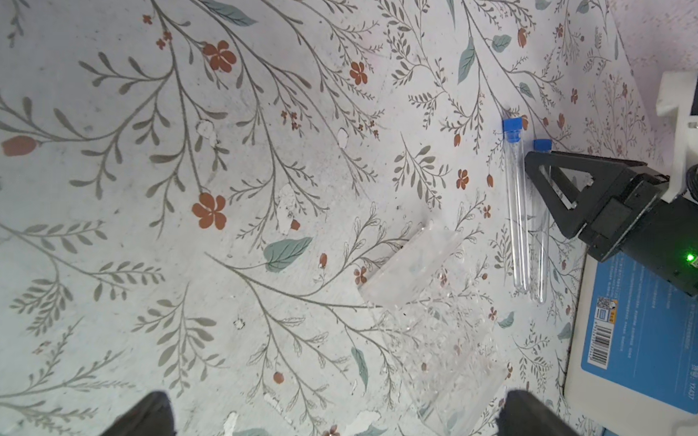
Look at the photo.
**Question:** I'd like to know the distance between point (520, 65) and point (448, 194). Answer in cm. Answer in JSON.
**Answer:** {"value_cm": 15.0}

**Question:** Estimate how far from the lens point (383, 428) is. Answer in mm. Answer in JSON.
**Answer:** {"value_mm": 271}

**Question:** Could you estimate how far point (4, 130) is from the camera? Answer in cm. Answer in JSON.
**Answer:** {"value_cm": 13.7}

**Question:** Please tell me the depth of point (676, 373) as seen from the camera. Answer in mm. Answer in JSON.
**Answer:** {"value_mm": 354}

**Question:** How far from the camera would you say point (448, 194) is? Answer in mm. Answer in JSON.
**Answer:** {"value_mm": 292}

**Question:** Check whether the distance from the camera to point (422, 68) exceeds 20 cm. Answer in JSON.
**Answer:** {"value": true}

